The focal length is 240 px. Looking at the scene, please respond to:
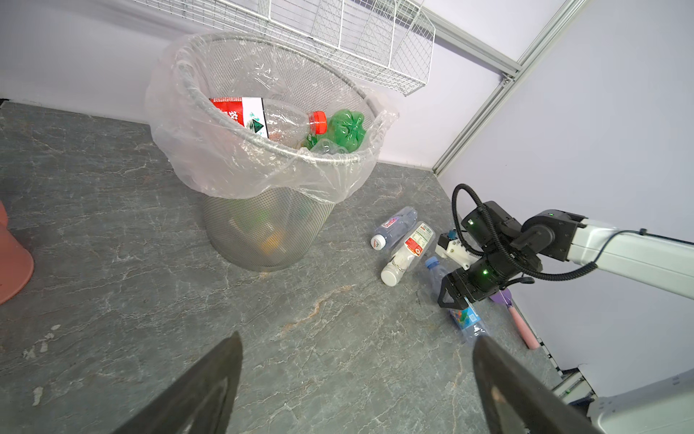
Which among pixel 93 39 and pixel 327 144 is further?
pixel 93 39

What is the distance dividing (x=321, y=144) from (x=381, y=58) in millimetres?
414

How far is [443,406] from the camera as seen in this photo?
1.459ft

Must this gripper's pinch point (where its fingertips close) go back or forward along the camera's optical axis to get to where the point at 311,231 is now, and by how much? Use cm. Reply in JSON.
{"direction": "forward", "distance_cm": 31.1}

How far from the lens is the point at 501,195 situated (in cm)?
83.8

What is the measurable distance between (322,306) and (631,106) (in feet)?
2.724

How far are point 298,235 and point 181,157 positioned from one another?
7.34 inches

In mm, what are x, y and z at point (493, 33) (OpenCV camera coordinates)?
(387, -458, 664)

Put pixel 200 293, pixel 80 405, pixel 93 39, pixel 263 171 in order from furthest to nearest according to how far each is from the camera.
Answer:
1. pixel 93 39
2. pixel 200 293
3. pixel 80 405
4. pixel 263 171

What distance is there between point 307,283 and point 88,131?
0.508m

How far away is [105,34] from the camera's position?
1.431 ft

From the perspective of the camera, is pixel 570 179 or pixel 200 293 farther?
pixel 570 179

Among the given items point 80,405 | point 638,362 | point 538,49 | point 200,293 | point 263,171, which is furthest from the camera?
point 538,49

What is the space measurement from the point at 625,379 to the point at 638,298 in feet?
0.616

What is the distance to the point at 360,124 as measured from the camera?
0.377 m

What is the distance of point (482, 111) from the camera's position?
0.865 meters

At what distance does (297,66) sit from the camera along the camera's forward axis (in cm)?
41.3

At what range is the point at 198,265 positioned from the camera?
0.413 metres

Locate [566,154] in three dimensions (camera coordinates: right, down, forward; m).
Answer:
(0.604, -0.154, 0.683)

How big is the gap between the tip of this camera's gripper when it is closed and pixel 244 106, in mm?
328

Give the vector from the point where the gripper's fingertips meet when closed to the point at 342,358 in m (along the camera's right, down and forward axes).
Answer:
(-0.014, 0.183, 0.328)

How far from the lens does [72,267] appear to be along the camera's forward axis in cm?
34.4

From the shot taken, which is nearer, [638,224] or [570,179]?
[638,224]

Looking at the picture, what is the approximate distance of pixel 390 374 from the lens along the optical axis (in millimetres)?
439

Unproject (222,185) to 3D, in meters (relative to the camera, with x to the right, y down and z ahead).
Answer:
(-0.138, -0.028, 0.261)

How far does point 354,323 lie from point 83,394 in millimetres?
366

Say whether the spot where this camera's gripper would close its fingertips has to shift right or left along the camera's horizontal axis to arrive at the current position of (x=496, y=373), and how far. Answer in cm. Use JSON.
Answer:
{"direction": "right", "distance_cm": 4.8}
